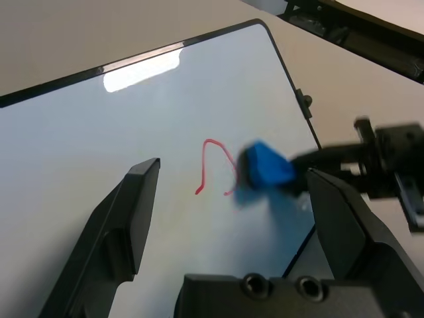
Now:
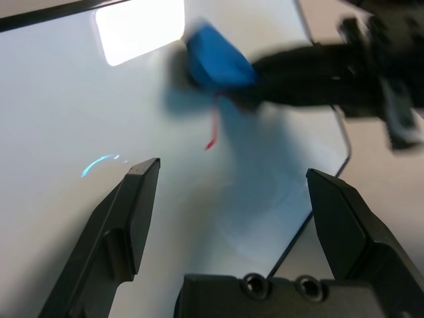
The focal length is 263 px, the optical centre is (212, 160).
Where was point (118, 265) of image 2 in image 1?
on the gripper
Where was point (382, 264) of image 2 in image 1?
on the gripper
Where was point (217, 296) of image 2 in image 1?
on the gripper
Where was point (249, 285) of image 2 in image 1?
on the gripper
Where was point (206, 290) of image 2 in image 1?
on the gripper
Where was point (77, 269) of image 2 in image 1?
on the gripper
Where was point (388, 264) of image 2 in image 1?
on the gripper
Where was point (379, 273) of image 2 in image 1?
on the gripper
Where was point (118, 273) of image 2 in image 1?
on the gripper
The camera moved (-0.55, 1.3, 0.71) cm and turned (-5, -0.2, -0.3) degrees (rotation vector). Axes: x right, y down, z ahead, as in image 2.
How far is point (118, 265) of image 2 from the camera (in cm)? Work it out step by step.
In image 1: it moves with the camera, so can't triangulate
Depth by eye ~ 9.0 cm
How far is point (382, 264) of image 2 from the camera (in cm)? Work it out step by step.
In image 1: it moves with the camera, so can't triangulate
Depth by eye ~ 7.6 cm
